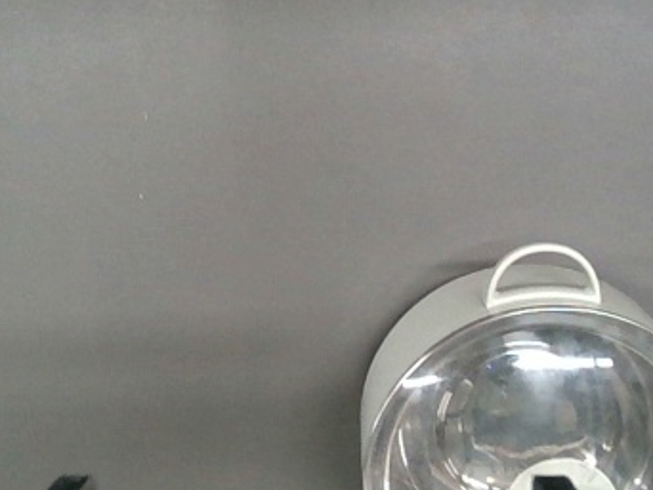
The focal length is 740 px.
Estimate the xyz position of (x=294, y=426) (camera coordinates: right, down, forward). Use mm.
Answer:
(-25, 149, 607)

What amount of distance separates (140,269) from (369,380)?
0.20 metres

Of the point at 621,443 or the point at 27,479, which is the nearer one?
the point at 621,443

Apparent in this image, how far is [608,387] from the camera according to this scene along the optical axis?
1.800ft

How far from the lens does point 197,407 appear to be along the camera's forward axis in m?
0.61

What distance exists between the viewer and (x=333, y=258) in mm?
582

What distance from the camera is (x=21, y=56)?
57.2cm

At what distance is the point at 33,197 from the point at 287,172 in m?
0.20

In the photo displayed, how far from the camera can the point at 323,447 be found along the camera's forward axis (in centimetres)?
60.8

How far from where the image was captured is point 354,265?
0.58 metres

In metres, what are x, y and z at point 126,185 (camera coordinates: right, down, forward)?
(-0.156, -0.046, 0.583)

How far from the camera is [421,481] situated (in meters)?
0.54

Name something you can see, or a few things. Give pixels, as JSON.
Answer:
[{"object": "glass lid", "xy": [554, 468]}]

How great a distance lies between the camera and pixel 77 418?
617 millimetres

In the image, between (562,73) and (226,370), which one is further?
(226,370)

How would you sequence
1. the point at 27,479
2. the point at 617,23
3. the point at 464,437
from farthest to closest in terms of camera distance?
the point at 27,479 → the point at 464,437 → the point at 617,23

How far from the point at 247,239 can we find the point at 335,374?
0.427 ft

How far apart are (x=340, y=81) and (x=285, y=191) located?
0.10 meters
